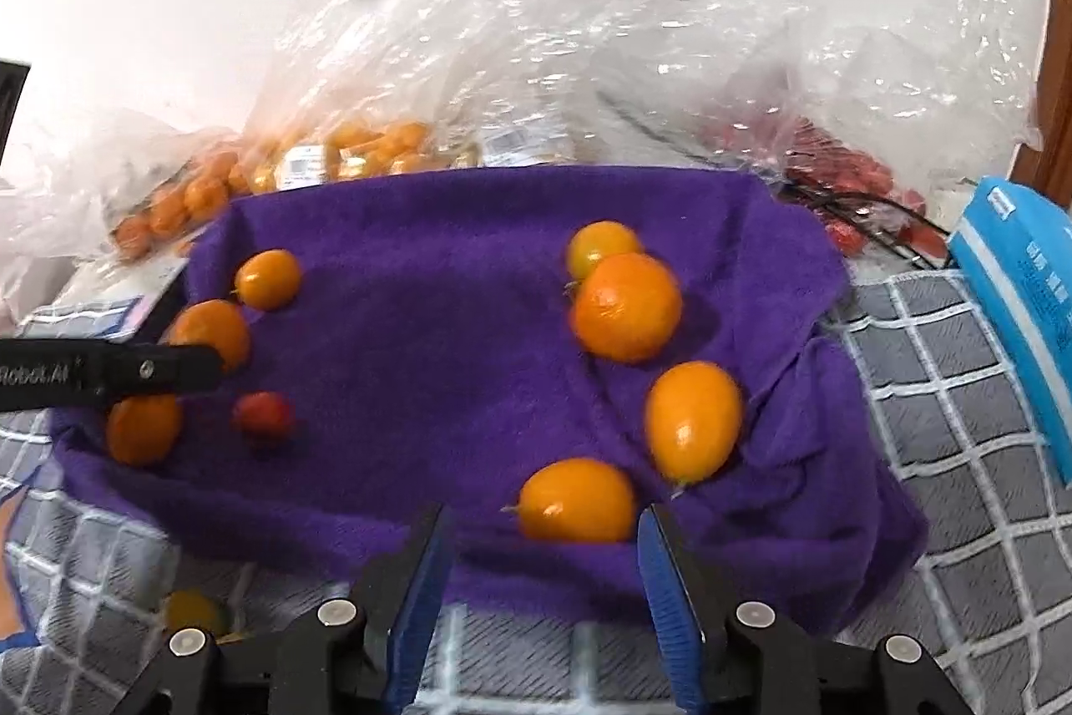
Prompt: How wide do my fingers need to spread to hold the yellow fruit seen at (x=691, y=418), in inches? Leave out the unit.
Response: 1.3

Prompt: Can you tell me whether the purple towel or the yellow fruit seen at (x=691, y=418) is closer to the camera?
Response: yellow fruit

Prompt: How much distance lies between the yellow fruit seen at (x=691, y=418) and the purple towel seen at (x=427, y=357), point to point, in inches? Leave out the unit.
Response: 4.6

